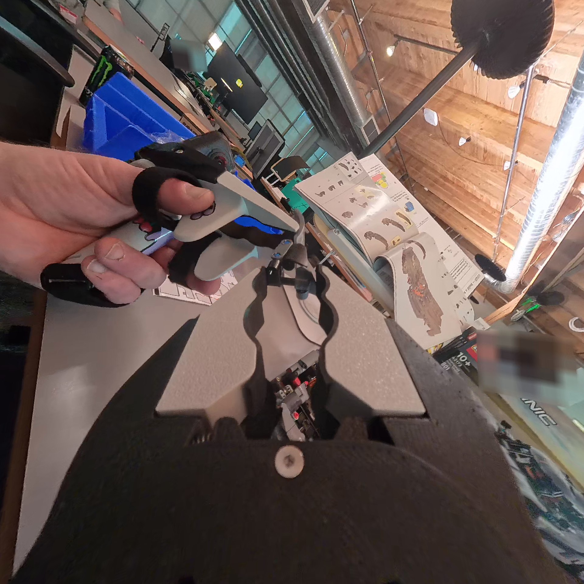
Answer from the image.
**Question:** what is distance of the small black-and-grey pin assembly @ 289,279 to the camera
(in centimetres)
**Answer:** 13.8 cm

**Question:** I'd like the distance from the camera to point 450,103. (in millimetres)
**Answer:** 3629 mm

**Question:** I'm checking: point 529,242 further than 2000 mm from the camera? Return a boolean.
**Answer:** true

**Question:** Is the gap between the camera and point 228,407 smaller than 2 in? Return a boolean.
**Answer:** false

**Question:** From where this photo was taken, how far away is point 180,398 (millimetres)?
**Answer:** 65 mm

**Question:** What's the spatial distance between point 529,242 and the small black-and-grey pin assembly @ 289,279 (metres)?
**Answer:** 4.682 m

